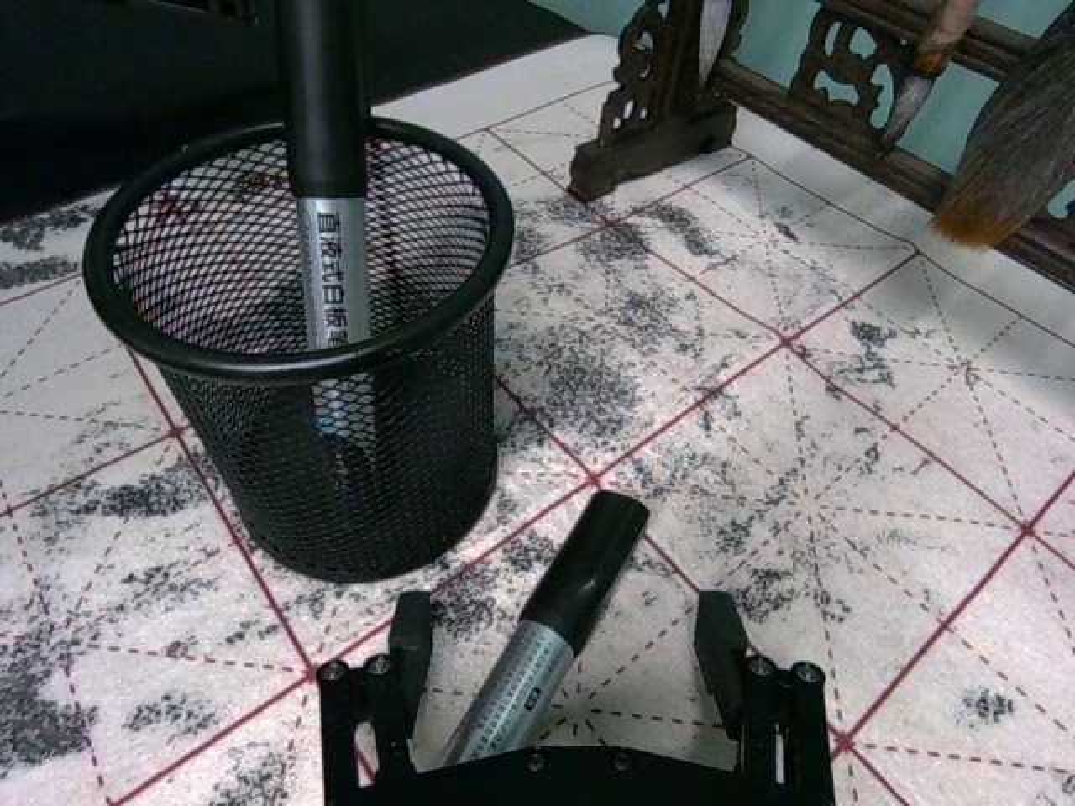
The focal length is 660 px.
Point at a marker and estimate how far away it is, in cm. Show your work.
Pixel: (565, 605)
Edges: (519, 619), (579, 653)
Span in pixels = sqrt((579 - 519)^2 + (653 - 619)^2) = 69 px
Real span: about 1.8 cm
Distance from the camera = focal length * real span / span in pixels = 660 * 1.8 / 69 = 17.2 cm
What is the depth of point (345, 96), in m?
0.152
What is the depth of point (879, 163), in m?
0.241
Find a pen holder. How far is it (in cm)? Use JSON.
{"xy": [192, 251], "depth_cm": 17.2}
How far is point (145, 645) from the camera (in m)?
0.177
